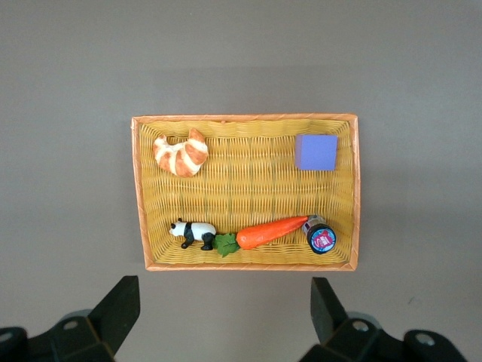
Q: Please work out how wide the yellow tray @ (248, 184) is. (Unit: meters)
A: 0.278 meters or so.
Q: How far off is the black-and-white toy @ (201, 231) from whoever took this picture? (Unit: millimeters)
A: Looks like 561 millimeters.
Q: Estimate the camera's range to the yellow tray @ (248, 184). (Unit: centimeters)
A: It's 57.8 centimeters away.
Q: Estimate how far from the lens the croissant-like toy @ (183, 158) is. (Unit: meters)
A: Close to 0.526 meters.
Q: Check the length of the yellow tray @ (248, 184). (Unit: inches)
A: About 15.6 inches, I think.
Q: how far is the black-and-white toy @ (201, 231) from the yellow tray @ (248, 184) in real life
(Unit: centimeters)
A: Roughly 13.0 centimeters in a straight line.
